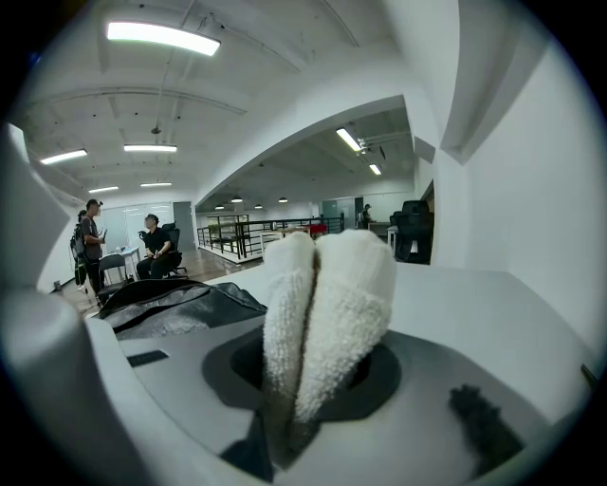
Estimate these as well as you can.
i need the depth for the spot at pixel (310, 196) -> Somewhere near 5.354 metres.
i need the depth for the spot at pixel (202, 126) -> Somewhere near 2.511 metres.
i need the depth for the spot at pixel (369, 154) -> Somewhere near 3.551 metres.
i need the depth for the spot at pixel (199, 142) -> Somewhere near 3.166 metres.
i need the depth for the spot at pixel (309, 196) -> Somewhere near 5.344 metres.
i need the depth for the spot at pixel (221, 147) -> Somewhere near 3.179 metres.
